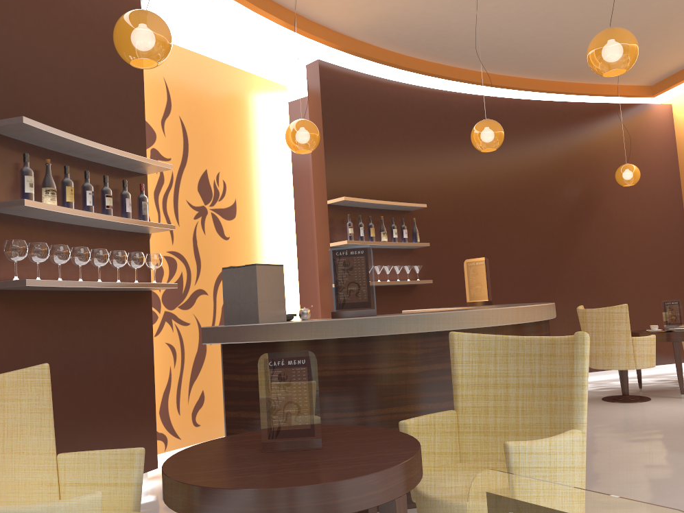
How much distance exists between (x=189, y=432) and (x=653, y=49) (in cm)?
678

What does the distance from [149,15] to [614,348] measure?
5.35 meters

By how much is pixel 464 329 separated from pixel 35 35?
3113 millimetres

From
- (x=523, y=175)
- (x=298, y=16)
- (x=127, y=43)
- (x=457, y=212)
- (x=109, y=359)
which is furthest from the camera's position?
(x=523, y=175)

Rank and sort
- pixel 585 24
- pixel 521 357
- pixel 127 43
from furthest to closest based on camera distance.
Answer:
1. pixel 585 24
2. pixel 127 43
3. pixel 521 357

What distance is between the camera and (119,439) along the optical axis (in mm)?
4074

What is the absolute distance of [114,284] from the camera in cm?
382

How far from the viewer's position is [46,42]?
380cm

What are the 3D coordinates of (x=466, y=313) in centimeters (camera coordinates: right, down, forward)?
(68, 31, 333)

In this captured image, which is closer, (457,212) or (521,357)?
(521,357)

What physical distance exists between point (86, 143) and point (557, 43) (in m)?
5.43

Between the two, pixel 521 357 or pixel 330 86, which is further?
pixel 330 86

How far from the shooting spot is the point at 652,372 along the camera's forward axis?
8419 mm

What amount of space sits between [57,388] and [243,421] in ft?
3.89

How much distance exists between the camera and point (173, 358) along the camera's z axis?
551 cm

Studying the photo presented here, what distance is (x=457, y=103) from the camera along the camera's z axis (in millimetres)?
7719

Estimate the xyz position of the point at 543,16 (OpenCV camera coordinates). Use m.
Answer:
(2.07, -2.46, 6.23)

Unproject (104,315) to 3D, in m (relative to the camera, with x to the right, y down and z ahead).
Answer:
(-1.58, 0.39, 4.06)

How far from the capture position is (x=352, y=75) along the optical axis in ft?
22.3

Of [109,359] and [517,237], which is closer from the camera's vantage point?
[109,359]

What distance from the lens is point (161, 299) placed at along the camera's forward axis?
17.9ft

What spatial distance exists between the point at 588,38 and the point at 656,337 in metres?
3.39

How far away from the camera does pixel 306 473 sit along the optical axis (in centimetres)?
179
